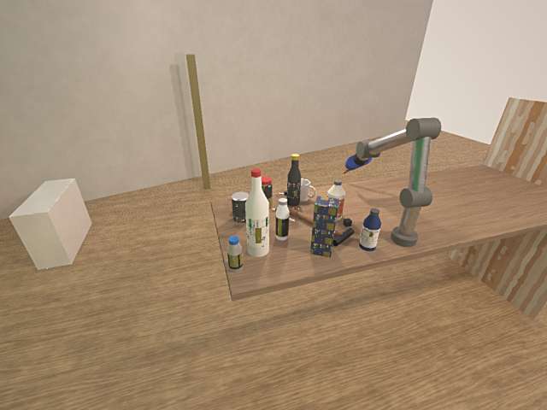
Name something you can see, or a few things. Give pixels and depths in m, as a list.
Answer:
- can [239,207]: 1.073 m
- bottle [294,182]: 1.182 m

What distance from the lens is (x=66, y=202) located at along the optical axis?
2.015 metres

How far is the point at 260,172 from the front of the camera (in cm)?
81.2

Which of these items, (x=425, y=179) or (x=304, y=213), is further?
(x=304, y=213)

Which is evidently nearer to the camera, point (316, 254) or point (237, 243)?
point (237, 243)

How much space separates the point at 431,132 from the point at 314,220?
17.75 inches

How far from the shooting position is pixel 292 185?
3.906ft

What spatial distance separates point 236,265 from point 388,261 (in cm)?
51.5

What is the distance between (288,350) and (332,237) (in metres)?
0.832

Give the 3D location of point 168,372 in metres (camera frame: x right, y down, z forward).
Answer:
(-0.501, 0.804, 1.303)

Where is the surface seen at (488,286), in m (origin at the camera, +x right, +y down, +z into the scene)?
(1.420, 0.539, 1.799)

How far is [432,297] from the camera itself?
1714 millimetres

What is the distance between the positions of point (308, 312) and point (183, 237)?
1.207m

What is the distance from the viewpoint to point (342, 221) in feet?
3.700

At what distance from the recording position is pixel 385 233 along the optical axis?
1054 millimetres

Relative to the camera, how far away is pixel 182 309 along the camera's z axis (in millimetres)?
1624

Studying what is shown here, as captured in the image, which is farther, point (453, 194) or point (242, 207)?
point (453, 194)

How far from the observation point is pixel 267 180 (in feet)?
3.811
